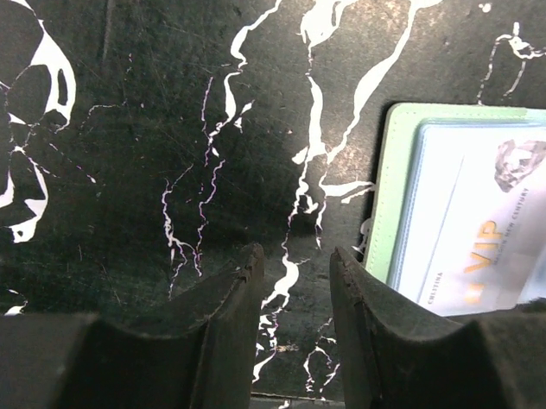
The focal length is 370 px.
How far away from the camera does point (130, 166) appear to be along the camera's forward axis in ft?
0.458

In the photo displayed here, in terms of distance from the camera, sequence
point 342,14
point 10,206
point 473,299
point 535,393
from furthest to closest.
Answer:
point 473,299, point 10,206, point 342,14, point 535,393

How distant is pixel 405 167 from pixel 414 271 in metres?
0.050

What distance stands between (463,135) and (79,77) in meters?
0.136

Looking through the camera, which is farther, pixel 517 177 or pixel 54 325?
pixel 517 177

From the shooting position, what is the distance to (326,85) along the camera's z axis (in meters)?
0.132

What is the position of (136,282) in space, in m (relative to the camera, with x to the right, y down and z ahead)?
(-0.058, 0.033, 0.163)

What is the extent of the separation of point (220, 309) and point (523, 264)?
0.156m

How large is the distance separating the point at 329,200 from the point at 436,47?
0.070 meters

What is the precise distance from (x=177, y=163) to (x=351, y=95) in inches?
2.69

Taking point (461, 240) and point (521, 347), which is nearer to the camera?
point (521, 347)

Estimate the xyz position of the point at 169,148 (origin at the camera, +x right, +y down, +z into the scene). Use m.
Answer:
(-0.037, -0.020, 0.138)

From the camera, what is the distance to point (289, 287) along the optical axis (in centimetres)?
17.3

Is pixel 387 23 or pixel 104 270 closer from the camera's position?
pixel 387 23

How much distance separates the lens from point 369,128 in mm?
141

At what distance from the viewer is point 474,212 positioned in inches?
5.97

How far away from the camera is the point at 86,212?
0.146 m

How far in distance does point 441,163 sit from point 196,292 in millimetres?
104

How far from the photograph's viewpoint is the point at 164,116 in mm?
132

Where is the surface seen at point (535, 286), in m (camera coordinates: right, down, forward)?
(0.132, 0.041, 0.177)

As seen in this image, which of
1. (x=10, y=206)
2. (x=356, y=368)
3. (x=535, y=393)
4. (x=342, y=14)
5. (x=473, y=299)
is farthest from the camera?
(x=473, y=299)

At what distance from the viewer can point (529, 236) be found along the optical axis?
16.1 centimetres

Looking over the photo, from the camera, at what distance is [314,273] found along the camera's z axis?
171mm
